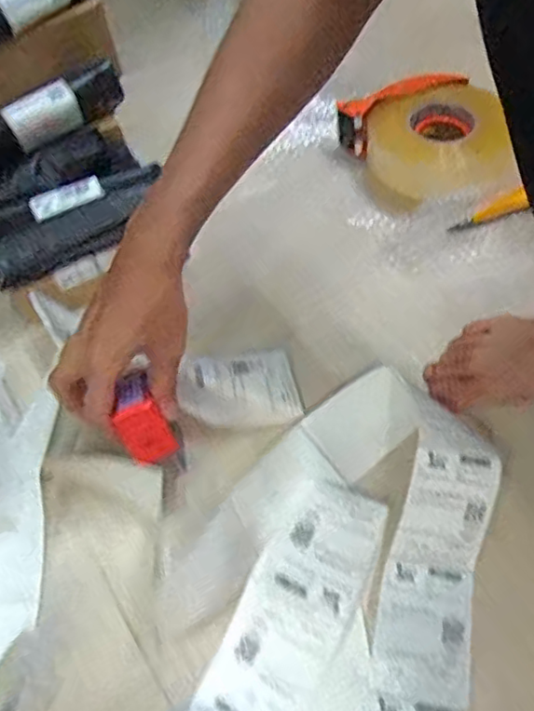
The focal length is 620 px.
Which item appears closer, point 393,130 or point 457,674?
point 457,674

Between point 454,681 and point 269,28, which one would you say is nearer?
point 269,28

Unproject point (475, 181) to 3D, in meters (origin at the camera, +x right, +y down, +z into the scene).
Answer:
(0.242, -0.202, 0.696)

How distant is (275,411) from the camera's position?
2.033 feet

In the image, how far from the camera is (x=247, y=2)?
41.1 cm

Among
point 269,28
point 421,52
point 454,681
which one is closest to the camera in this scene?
point 269,28

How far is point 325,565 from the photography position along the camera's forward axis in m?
0.53

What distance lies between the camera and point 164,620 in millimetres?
523

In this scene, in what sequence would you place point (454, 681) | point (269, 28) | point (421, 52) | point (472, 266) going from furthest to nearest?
point (421, 52)
point (472, 266)
point (454, 681)
point (269, 28)

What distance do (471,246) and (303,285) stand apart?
0.20m

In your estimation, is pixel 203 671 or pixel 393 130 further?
pixel 393 130

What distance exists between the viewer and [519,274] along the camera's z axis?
0.68 metres

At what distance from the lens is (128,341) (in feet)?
1.58

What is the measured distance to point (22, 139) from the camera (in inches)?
26.99

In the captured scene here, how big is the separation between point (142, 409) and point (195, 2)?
82.1cm

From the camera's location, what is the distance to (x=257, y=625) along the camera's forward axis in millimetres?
511

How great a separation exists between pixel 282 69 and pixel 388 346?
33.7 centimetres

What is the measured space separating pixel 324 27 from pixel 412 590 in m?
0.45

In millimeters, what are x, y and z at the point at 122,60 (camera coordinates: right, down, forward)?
(-186, -381, 785)

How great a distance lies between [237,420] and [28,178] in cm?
36.1

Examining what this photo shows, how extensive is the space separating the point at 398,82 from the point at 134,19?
373 mm

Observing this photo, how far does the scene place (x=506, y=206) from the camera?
690 millimetres

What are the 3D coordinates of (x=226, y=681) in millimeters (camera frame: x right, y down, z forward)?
(-31, 255, 504)
